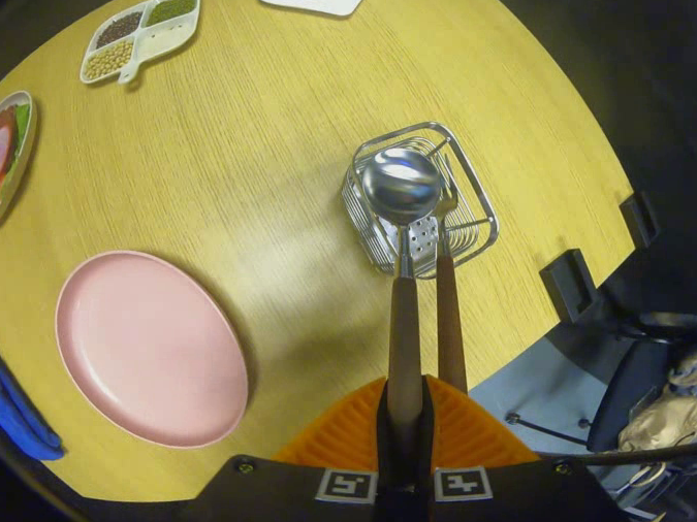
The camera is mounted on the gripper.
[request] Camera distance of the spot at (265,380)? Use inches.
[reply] I'd estimate 11.3 in.
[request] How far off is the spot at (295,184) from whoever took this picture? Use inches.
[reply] Approximately 11.8 in.
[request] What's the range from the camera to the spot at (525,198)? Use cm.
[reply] Looks like 32.8 cm.
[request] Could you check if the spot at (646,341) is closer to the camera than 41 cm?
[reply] no
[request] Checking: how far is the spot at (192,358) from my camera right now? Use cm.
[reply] The camera is 26.8 cm from the spot at (192,358).
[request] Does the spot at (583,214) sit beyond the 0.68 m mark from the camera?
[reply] no
